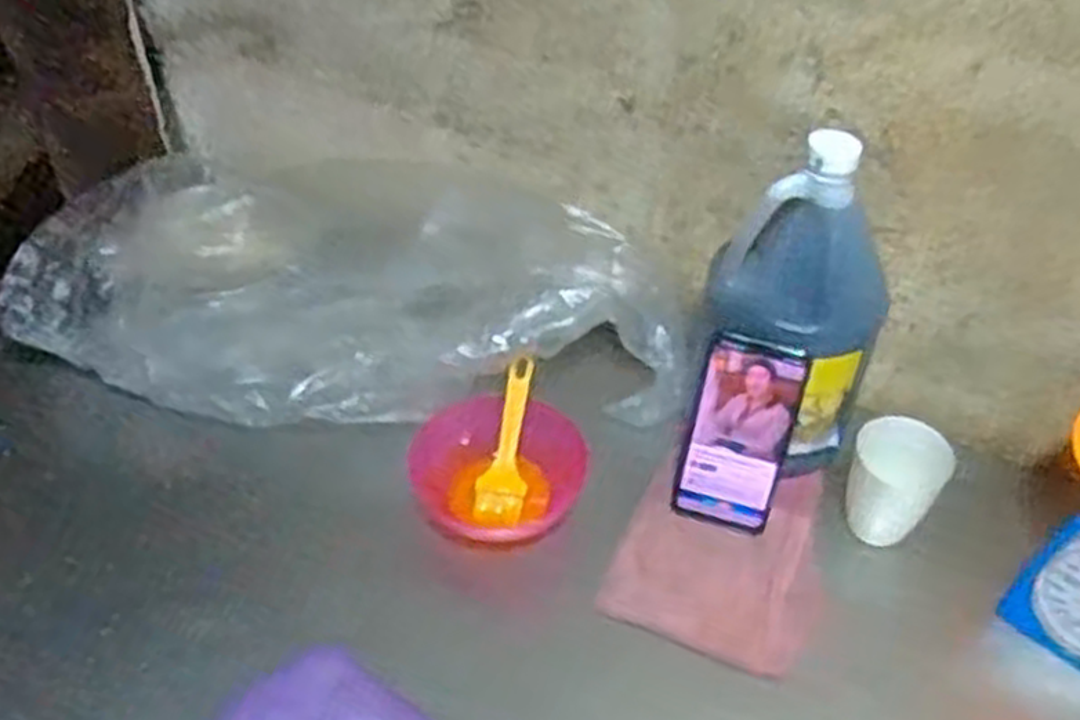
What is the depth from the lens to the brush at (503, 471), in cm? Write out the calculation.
Opposite edges: (533, 358), (488, 526)
Actual size parallel to the image plane ≈ 14.5 cm
Size in the image = √((533 − 488)² + (526 − 358)²) = 174 px
Focal length ≈ 1030 px
Depth = focal length × actual size / size in the image = 1030 × 14.5 / 174 = 85.8 cm
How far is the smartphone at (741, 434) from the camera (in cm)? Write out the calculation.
Opposite edges: (763, 342), (714, 522)
Actual size parallel to the image plane ≈ 14.9 cm
Size in the image = √((763 − 714)² + (522 − 342)²) = 187 px
Depth = focal length × actual size / size in the image = 1030 × 14.9 / 187 = 82.1 cm
